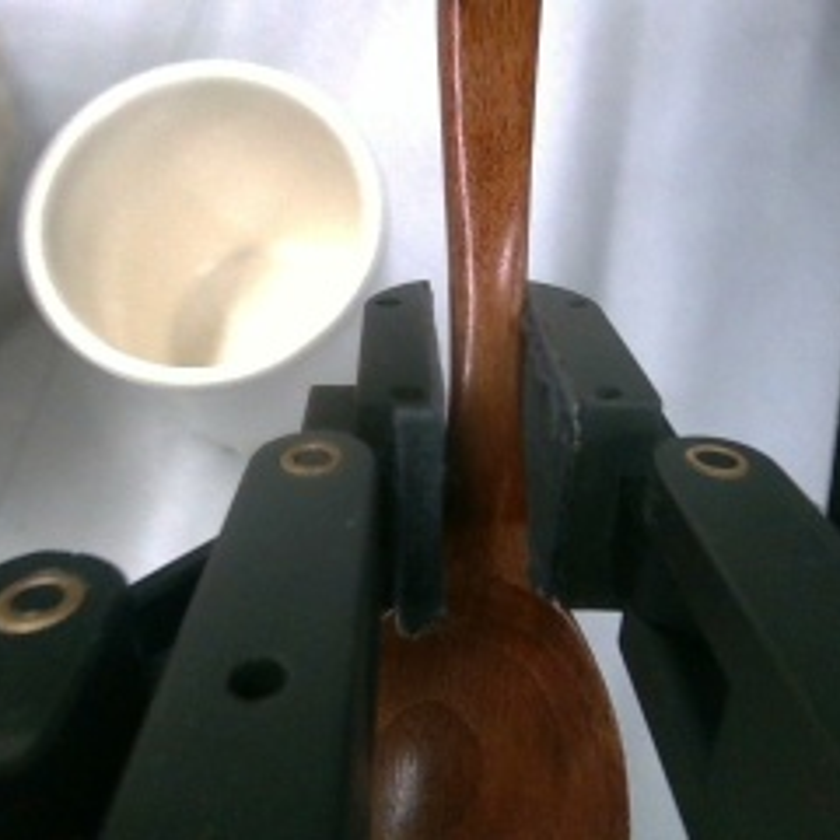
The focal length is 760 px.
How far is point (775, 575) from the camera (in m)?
0.06
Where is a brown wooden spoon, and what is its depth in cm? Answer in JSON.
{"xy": [498, 764], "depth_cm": 9.8}
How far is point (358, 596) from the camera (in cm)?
6.2
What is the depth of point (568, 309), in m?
0.10
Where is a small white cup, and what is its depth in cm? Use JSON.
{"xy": [204, 204], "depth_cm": 17.5}
